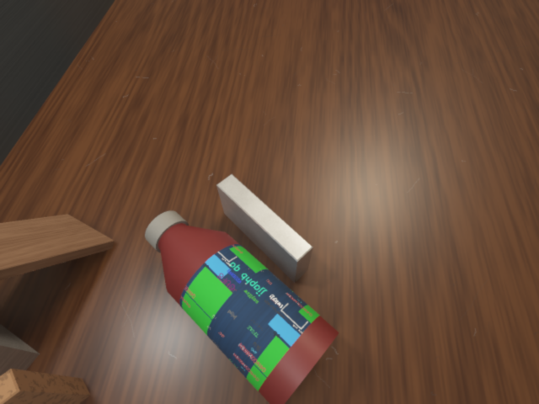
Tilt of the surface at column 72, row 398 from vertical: 0 deg
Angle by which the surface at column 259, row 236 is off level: 90 deg
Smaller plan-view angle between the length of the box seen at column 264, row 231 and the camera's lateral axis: 47 deg
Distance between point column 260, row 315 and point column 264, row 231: 2.4 inches
